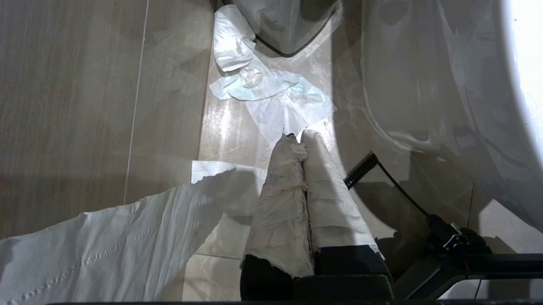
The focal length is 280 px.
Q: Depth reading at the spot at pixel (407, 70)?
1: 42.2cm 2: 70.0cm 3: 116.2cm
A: 1
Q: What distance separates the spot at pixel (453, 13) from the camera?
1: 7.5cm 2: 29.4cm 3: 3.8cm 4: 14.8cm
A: 2
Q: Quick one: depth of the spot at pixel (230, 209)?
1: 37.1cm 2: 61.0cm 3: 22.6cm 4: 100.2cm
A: 2
